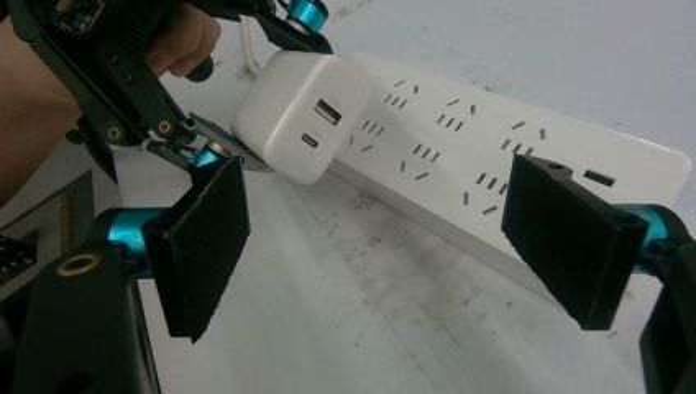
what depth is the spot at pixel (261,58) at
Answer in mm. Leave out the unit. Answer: 368
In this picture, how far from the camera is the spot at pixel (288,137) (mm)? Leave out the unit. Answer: 135
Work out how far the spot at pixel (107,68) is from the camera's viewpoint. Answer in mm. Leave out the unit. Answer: 153
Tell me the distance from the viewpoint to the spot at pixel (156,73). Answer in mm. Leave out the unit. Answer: 200
